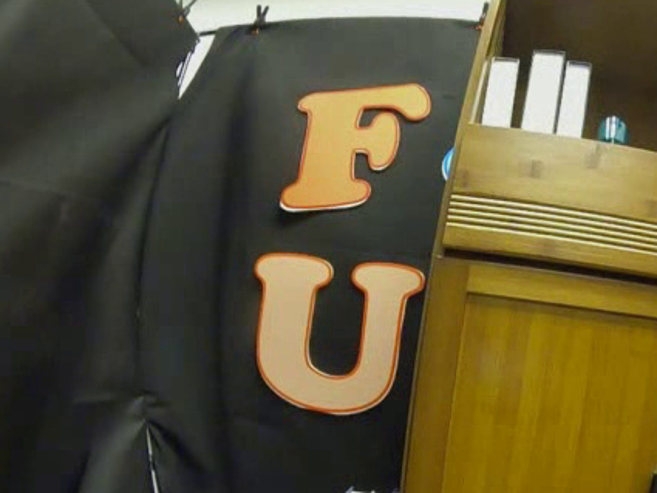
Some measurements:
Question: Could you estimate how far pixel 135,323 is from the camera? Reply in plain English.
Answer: 92.8 centimeters from the camera.

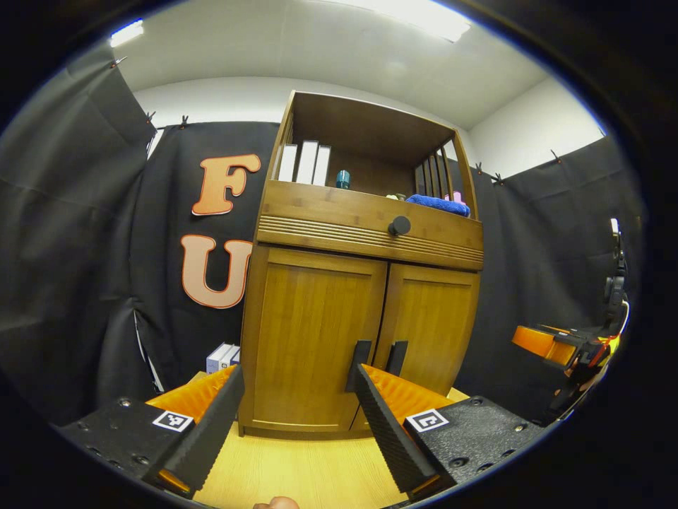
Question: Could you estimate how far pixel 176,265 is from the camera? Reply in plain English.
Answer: 73.9 centimeters from the camera.

